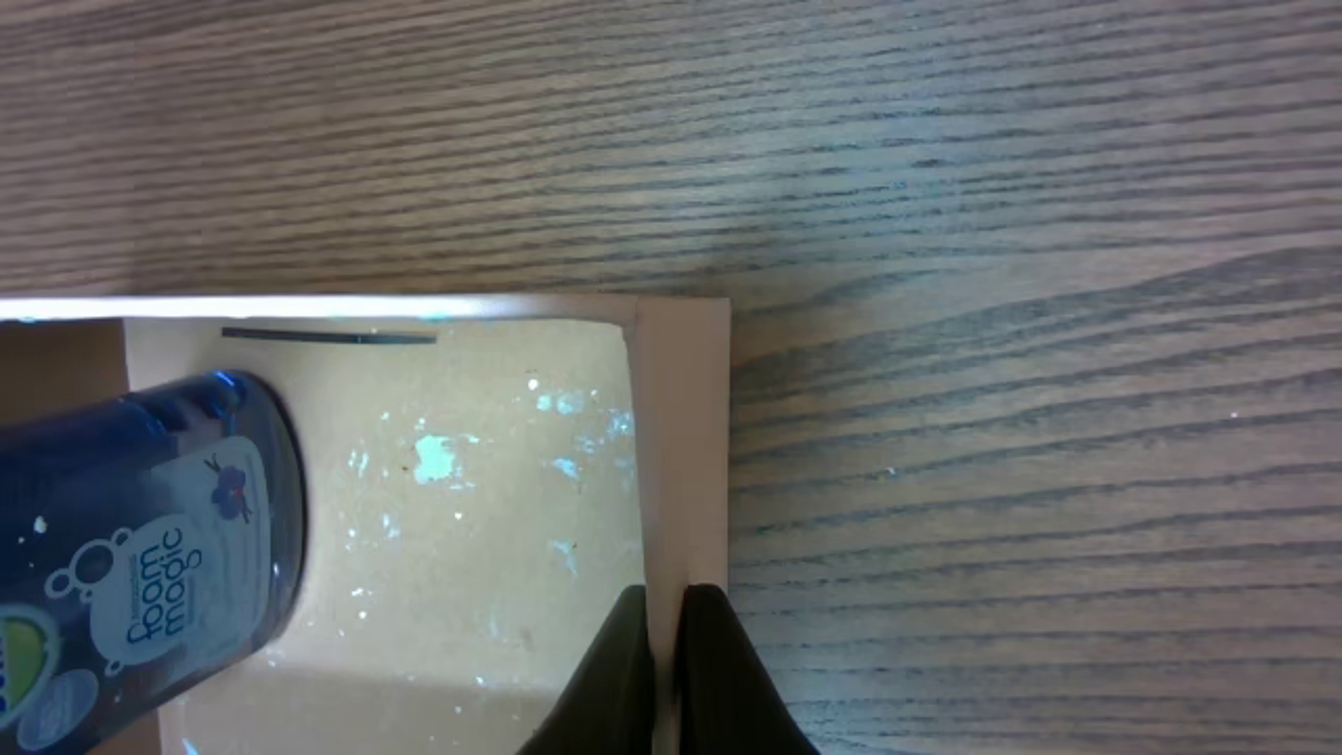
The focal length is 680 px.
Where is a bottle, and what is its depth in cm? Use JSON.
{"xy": [152, 481], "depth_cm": 15.3}
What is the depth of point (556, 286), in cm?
17.9
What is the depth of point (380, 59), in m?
0.182
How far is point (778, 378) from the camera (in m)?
0.171
